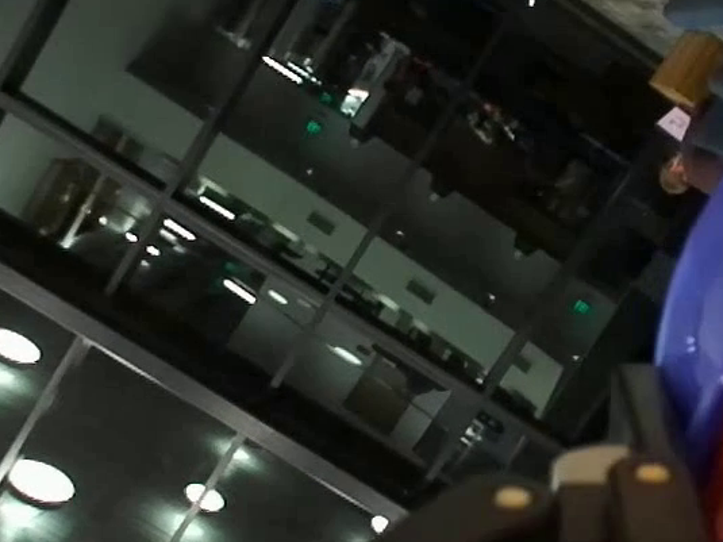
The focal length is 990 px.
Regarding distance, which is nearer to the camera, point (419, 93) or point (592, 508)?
point (592, 508)

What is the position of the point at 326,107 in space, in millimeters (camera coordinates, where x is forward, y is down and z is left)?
(5917, -945, 187)

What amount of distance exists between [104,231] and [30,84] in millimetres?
863

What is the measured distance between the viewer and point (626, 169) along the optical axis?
19.727 ft

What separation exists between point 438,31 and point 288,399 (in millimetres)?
2348

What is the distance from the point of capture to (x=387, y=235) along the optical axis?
604.1 centimetres

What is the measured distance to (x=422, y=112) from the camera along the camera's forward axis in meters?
5.94

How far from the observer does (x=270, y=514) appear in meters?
6.09

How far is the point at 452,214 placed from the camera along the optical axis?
6.04m

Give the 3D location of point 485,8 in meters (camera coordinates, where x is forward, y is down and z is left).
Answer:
(5.870, -1.535, -0.738)

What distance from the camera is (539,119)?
5963mm

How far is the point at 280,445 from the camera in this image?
5833 millimetres

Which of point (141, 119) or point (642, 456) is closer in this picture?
point (642, 456)

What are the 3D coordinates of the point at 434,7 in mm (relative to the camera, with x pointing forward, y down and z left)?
(5844, -1523, -436)

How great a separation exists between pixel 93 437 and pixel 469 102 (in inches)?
115.56

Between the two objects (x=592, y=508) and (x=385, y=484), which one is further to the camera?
(x=385, y=484)

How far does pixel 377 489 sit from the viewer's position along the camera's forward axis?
5839mm

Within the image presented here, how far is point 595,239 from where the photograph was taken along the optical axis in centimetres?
605.1

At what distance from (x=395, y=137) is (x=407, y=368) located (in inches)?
54.73

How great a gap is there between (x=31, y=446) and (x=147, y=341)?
3.048ft

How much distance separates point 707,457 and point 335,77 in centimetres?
587.8
